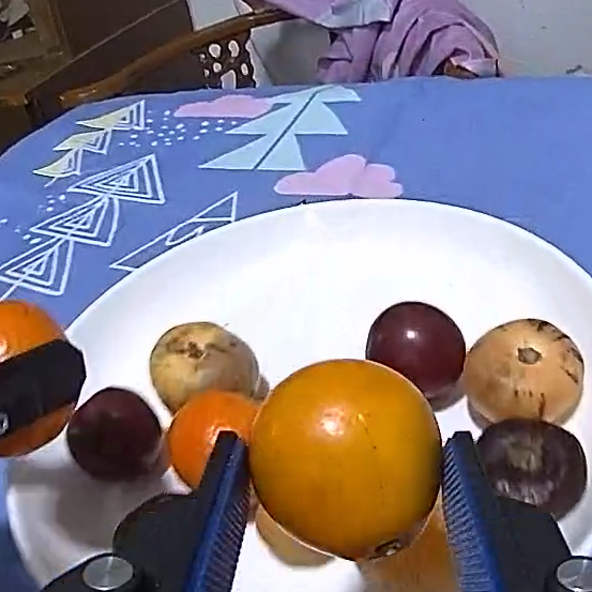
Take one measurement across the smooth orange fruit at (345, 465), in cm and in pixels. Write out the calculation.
Actual size ≈ 3.8 cm
Opposite edges: (345, 360), (345, 559)
Size in pixels = 559 − 360 = 199 px
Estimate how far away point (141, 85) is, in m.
1.07
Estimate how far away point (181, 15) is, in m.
1.38
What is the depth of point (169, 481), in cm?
25.9
